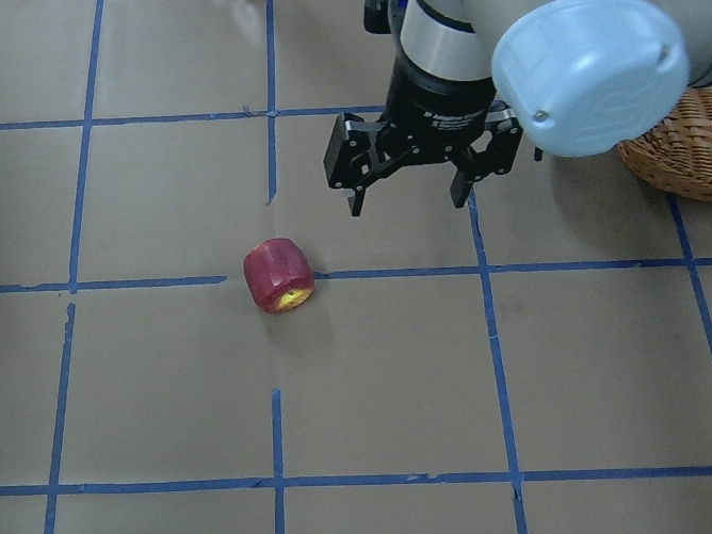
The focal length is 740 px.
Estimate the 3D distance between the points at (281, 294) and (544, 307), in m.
0.30
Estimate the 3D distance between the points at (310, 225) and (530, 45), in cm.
57.1
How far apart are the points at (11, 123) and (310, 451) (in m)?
0.59
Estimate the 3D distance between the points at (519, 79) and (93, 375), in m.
0.61
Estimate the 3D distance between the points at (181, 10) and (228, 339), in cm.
50.9
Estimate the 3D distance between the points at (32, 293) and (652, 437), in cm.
71.3
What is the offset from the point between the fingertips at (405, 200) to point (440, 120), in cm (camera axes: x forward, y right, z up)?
-13.7, -0.3, 3.9
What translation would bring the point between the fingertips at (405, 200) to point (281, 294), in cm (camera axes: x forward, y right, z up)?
16.9, -10.3, -8.4
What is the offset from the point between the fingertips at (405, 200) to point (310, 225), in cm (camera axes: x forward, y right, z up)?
25.7, -6.5, 0.1
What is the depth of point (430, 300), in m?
0.86
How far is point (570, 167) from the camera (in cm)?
91.7
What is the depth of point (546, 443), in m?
0.79
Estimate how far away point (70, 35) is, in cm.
105.4
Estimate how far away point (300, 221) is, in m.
0.91
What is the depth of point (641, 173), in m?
0.90
